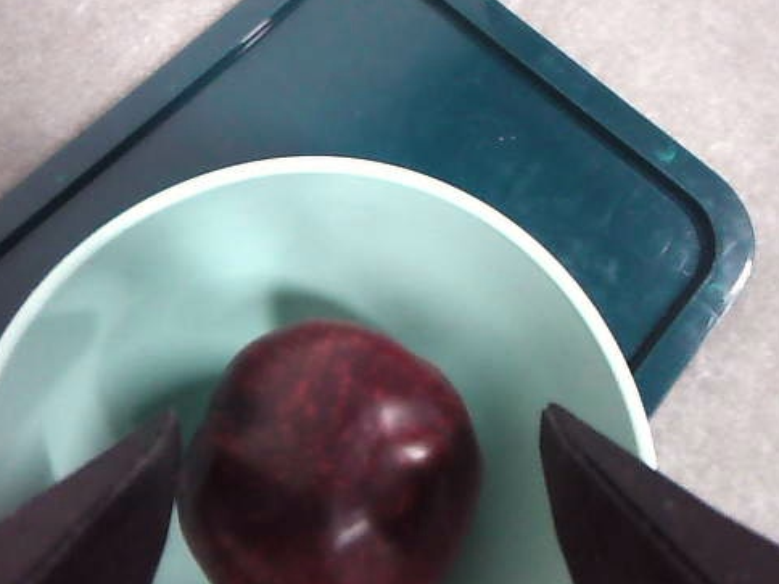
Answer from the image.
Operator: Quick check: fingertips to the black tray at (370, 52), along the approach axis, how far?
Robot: 12.5 cm along the approach axis.
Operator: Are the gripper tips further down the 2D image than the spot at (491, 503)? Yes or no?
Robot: No.
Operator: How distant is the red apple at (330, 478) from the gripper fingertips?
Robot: About 1.1 cm straight-line.
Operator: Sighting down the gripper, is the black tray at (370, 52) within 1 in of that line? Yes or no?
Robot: no
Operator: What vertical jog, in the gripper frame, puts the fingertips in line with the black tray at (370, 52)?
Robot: Move 5.1 cm up.
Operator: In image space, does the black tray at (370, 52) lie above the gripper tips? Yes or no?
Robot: Yes.
